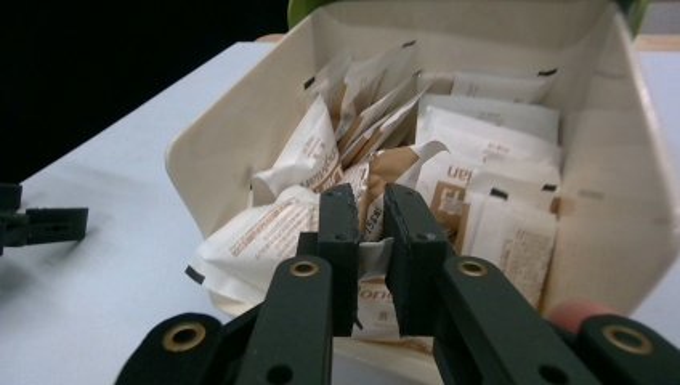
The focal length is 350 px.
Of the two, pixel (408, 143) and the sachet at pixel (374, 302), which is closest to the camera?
sachet at pixel (374, 302)
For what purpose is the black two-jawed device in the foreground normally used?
Gripping and picking up objects
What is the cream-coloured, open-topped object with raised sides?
A container
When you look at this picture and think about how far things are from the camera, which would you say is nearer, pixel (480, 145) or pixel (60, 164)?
pixel (480, 145)
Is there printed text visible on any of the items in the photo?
Yes, there is printed text visible.
